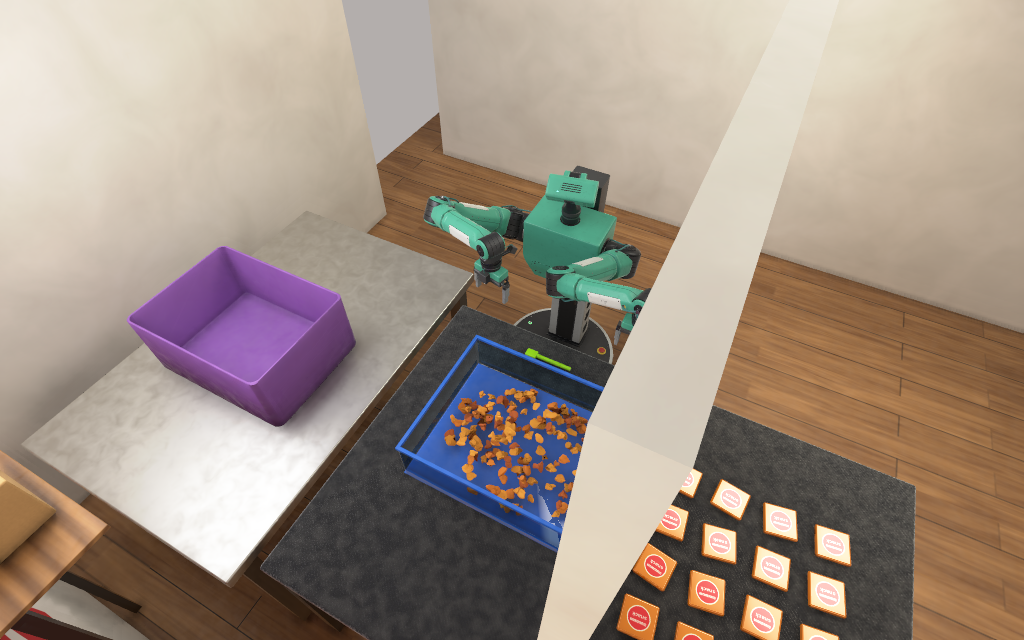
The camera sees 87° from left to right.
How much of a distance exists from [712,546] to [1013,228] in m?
2.721

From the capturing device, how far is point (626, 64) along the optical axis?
327.8cm

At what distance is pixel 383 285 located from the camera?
2.422 metres

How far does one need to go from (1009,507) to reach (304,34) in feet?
13.705

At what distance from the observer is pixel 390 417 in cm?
198.3

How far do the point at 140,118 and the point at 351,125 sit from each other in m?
1.292

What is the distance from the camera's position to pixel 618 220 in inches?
155.20

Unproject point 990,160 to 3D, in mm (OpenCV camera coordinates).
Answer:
(2460, -820, 2756)

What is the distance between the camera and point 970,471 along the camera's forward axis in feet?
8.824

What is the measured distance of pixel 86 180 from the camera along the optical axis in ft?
6.785

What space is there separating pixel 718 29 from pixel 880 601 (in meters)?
2.759

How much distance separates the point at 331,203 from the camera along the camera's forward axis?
337.7 cm

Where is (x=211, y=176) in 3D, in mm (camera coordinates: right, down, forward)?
(-1428, -682, 2548)

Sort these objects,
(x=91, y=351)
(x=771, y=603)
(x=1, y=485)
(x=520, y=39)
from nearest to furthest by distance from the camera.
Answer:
(x=1, y=485) < (x=771, y=603) < (x=91, y=351) < (x=520, y=39)

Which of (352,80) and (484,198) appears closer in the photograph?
(352,80)

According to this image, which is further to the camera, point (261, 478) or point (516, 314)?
point (516, 314)

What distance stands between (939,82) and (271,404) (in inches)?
132.53

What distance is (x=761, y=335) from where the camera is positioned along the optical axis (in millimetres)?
3248

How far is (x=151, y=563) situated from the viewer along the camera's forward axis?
2.370 metres

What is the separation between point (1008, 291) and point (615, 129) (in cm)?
252.8

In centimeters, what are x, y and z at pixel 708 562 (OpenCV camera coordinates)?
(60.9, 75.2, 166.3)

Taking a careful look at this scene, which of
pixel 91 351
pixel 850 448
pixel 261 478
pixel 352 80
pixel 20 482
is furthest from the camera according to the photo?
pixel 352 80

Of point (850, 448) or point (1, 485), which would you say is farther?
point (850, 448)
